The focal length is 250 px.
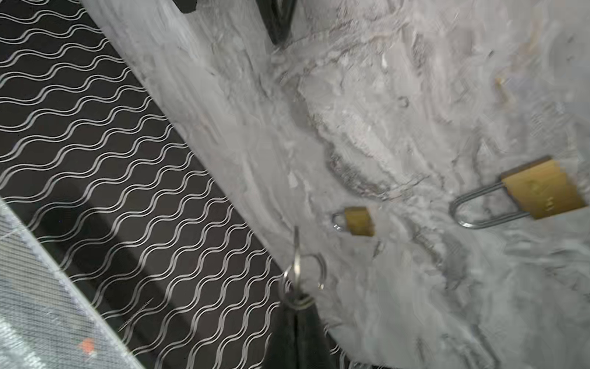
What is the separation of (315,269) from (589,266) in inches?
16.20

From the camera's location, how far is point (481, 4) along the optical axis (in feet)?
0.69

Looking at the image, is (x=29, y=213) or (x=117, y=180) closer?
(x=29, y=213)

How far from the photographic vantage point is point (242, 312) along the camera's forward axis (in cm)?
60.4

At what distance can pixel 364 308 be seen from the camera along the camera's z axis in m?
0.53

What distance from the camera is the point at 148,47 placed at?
50.0 centimetres

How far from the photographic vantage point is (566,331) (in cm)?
32.2

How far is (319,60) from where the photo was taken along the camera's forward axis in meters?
0.32

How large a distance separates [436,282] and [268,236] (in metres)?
0.36

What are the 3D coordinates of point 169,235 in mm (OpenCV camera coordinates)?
(-278, 104, 564)

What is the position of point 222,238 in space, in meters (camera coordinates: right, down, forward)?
(-0.179, 0.123, 0.627)

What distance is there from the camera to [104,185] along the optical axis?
52.2 centimetres

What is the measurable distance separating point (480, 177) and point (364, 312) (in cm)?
37.3

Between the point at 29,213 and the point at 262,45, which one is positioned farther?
the point at 29,213

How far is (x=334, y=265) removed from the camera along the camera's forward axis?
1.703 ft

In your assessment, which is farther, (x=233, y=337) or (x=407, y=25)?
(x=233, y=337)

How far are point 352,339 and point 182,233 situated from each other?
47.1 centimetres
